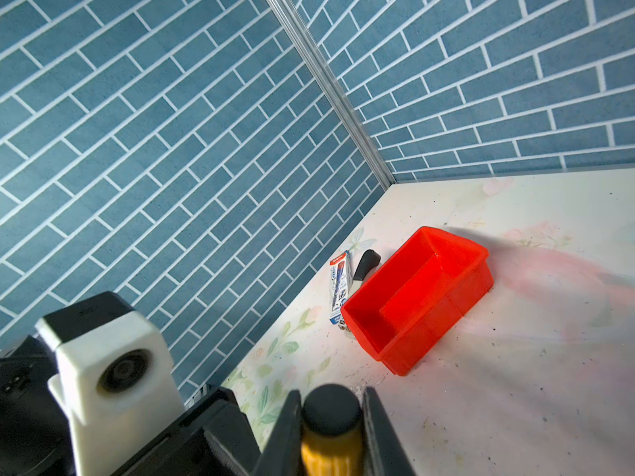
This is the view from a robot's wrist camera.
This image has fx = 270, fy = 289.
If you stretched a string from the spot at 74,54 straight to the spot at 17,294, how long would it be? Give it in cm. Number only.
42.5
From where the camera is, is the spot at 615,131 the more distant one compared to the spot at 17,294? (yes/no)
no
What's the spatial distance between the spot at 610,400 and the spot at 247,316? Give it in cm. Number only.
64.8
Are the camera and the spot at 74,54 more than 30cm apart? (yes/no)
yes
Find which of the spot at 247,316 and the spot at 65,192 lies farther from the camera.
spot at 247,316
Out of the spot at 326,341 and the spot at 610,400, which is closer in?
spot at 610,400
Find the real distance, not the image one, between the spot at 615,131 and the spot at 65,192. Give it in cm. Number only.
91.2
